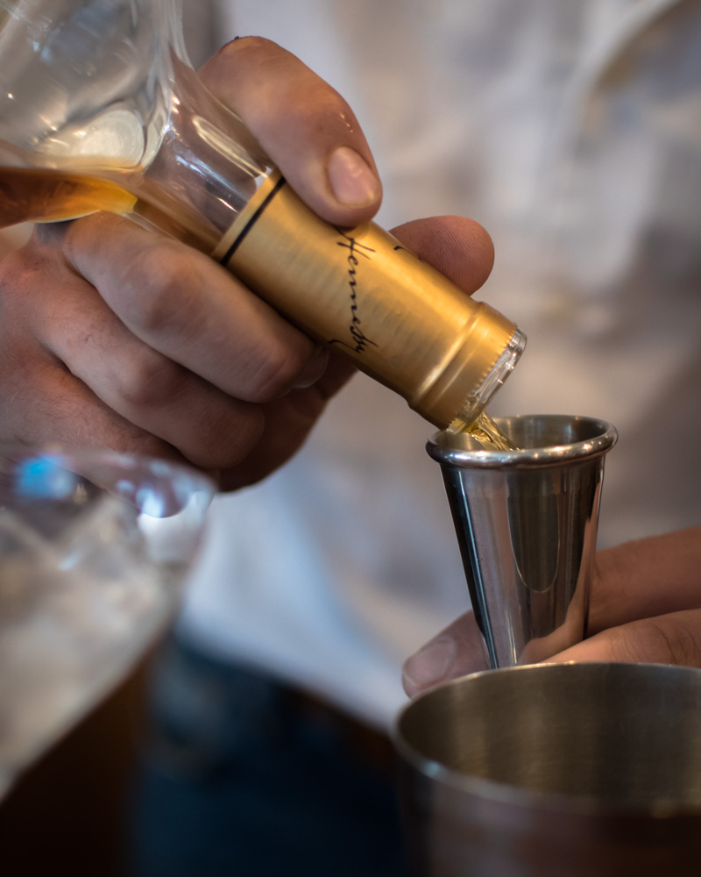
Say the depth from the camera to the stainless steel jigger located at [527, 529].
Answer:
~11.6 in.
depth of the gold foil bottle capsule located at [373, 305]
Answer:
~11.5 in.
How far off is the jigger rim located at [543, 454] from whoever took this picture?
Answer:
~11.1 in.
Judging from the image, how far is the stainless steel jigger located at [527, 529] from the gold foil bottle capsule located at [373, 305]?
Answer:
~2.3 in.
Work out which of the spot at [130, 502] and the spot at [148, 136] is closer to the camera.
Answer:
The spot at [130, 502].
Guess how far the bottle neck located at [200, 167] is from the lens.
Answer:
~12.5 in.
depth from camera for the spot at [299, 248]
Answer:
~11.7 in.
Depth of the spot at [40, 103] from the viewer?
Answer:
~12.4 in.
